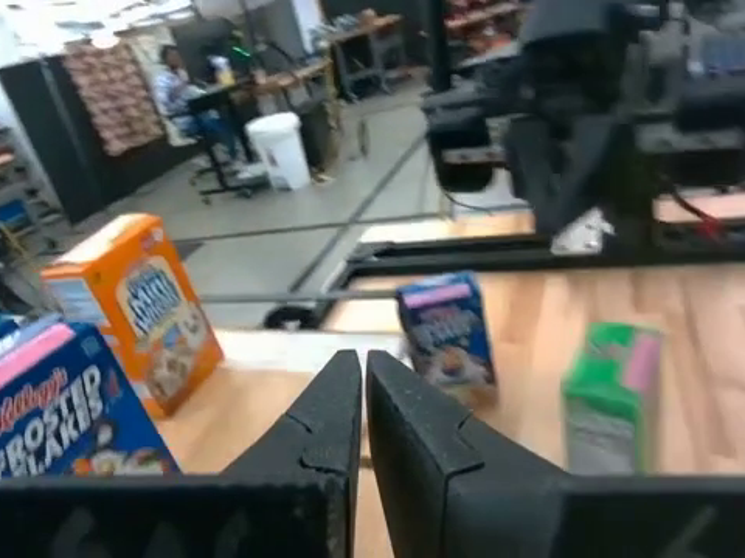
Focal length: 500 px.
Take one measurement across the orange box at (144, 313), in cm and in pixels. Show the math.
Real size ≈ 12.8 cm
Edges: (90, 235), (196, 388)
Size in pixels = √((196 - 90)² + (388 - 235)²) = 186 px
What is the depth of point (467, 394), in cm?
46.5
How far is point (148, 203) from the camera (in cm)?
523.3
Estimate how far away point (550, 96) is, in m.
0.310
